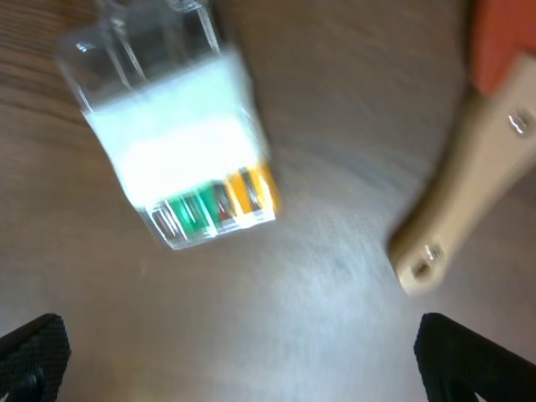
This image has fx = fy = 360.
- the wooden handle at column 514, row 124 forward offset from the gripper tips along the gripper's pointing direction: 3.7 in.
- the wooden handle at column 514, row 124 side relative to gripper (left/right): Right.
